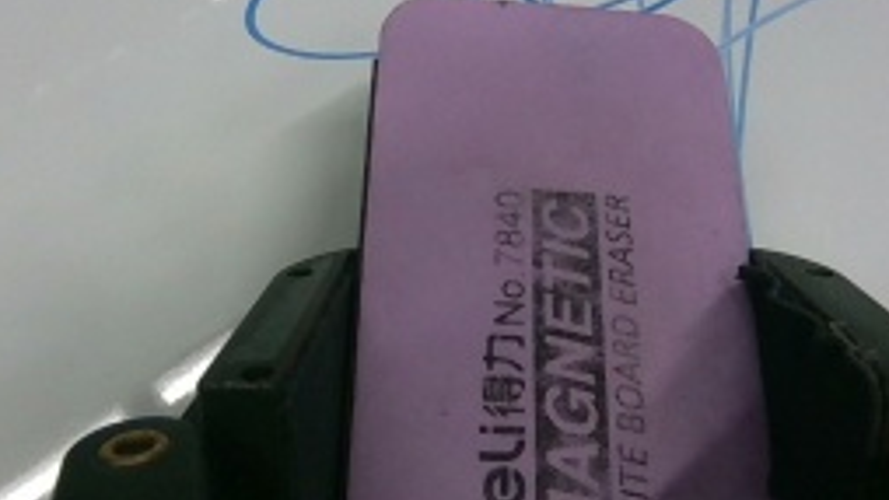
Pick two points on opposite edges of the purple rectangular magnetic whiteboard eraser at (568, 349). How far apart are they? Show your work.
Physical span ≈ 4.4 cm
Endpoints: (358, 349), (754, 349)
Span in the image = 754 - 358 = 396 px
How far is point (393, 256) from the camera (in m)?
0.085
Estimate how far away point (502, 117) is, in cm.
9.3
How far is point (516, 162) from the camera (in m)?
0.091
